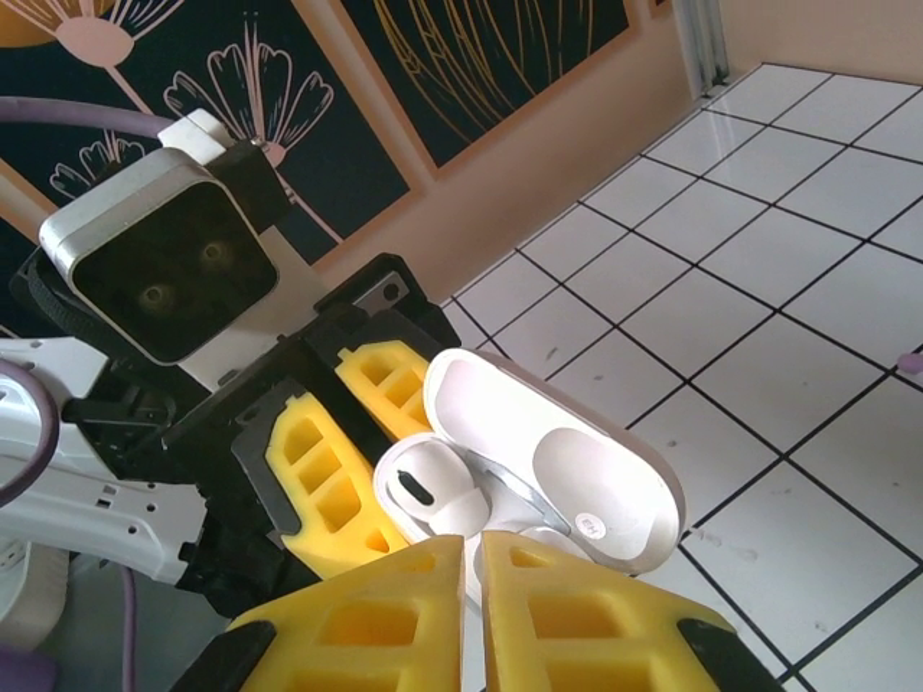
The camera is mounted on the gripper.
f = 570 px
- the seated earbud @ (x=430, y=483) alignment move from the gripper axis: Left by 8mm, up by 1mm
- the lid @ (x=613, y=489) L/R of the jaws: Right
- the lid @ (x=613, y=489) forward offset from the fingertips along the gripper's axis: 9mm
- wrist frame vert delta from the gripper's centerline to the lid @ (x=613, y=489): Up by 7mm
